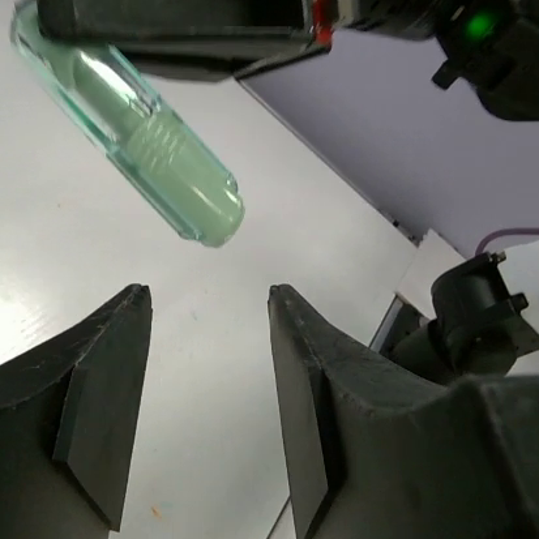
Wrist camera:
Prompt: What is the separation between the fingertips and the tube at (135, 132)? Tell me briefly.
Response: The distance from the fingertips to the tube at (135, 132) is 5 cm.

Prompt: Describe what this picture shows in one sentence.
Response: Above a white surface, a pale green object with a clear casing is at the black jaws of a second robot arm, while the camera's own black gripper jaws reach in from below.

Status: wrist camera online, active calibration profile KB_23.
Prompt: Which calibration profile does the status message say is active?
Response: The active calibration profile is KB_23.

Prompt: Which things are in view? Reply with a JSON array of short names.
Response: ["black gripper jaws", "pale green object with a clear casing", "black robot arm parts", "small green light", "white surface", "purple cable"]

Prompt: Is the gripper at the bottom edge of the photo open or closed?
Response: It is open.

